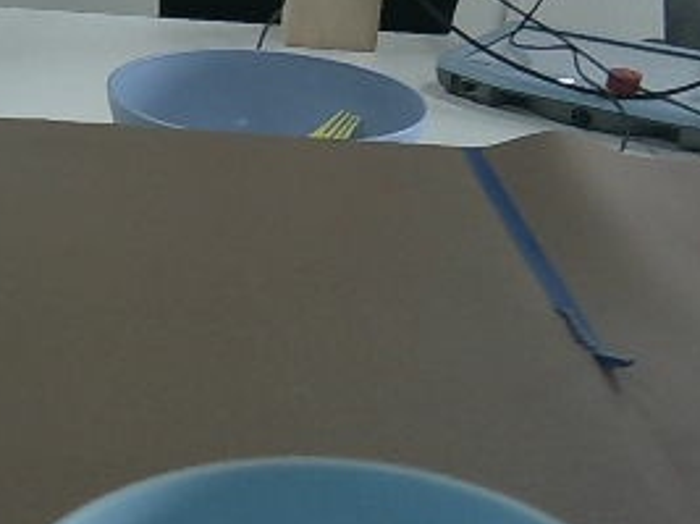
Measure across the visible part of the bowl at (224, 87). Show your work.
Actual size ~ 19.6 cm
Opposite edges: (108, 82), (422, 101)
Size in pixels = sqrt((422 - 108)**2 + (101 - 82)**2) = 315 px
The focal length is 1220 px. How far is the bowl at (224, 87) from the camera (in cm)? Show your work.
Depth = focal length * actual size / size in pixels = 1220 * 19.6 / 315 = 75.9 cm
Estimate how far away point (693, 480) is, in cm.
37.5
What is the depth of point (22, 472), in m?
0.357
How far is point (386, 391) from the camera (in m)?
0.413
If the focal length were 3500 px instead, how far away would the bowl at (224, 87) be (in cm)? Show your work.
Depth = focal length * actual size / size in pixels = 3500 * 19.6 / 315 = 217.8 cm
